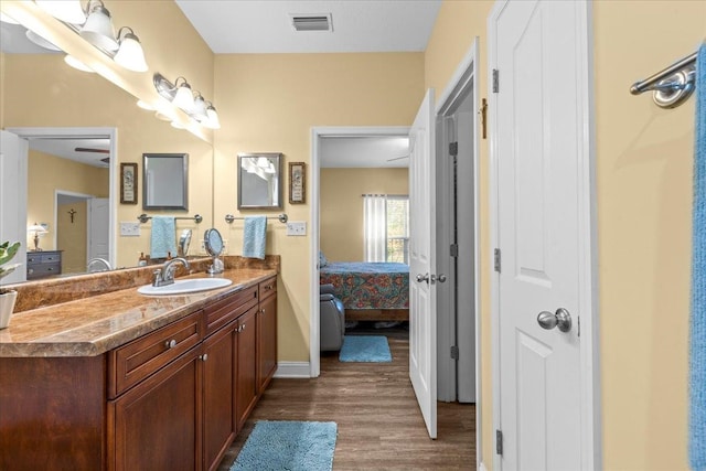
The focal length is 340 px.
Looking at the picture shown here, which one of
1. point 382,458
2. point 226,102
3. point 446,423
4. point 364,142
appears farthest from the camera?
point 364,142

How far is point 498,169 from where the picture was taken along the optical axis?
1.35m

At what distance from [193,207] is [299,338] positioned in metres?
1.33

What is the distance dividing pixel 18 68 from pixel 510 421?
7.46 feet

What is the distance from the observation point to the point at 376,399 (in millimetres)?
2402

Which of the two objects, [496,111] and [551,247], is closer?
[551,247]

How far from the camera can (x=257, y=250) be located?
9.07 ft

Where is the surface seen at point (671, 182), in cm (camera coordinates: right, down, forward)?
(58, -10, 63)

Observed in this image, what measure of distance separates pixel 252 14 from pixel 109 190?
1.53 metres

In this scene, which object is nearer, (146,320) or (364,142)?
(146,320)

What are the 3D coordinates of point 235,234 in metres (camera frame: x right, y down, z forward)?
(-0.98, -0.01, 2.88)

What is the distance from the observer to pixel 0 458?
2.98ft

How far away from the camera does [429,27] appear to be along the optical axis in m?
2.51

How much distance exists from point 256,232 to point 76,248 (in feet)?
4.28

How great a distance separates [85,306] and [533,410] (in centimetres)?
170

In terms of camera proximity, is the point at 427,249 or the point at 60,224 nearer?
the point at 60,224

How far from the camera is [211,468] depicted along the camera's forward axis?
1.51m

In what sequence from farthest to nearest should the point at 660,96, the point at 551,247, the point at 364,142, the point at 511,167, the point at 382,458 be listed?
1. the point at 364,142
2. the point at 382,458
3. the point at 511,167
4. the point at 551,247
5. the point at 660,96

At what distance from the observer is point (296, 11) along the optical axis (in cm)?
234

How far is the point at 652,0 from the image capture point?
67 centimetres

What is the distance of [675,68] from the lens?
1.77 feet

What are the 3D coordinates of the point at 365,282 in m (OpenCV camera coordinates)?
(0.15, 0.57, 4.11)

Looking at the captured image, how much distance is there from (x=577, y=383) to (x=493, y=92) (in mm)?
1067
